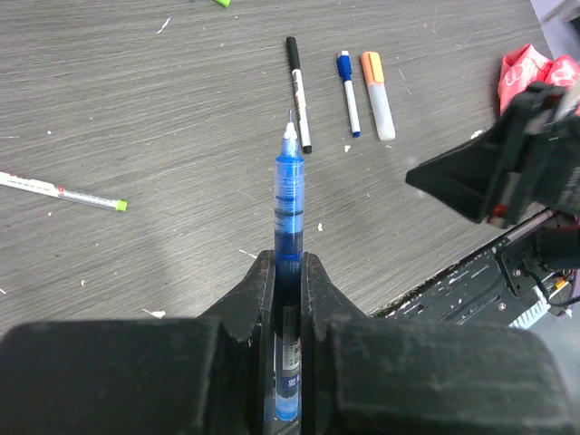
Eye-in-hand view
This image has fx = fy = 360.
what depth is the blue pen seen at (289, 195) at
Close to 11.5 centimetres.
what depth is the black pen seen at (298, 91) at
Close to 40.9 centimetres.
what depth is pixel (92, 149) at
Close to 32.2 centimetres.
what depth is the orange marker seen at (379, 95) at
Close to 44.9 centimetres.
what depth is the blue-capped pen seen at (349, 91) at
Close to 43.9 centimetres.
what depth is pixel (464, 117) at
Close to 52.7 centimetres.
